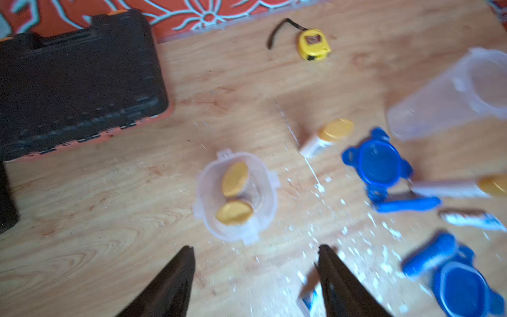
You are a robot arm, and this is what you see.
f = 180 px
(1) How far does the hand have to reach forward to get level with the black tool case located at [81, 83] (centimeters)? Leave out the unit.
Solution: 23.8
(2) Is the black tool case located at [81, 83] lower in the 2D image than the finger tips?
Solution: no
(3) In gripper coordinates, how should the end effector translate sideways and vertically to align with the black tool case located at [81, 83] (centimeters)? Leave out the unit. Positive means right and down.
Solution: -27.9, -5.4
